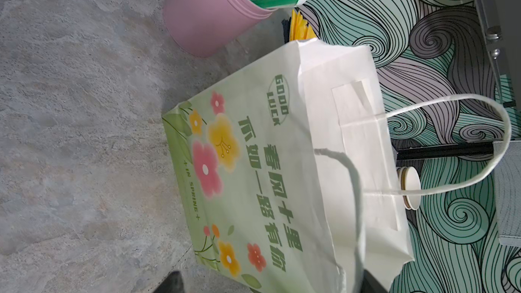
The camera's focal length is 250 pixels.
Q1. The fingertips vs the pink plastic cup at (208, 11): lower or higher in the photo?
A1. Lower.

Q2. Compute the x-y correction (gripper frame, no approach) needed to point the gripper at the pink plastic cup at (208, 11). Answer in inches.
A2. 3in left; 3in up.

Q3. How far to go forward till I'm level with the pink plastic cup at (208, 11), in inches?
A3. 12in.

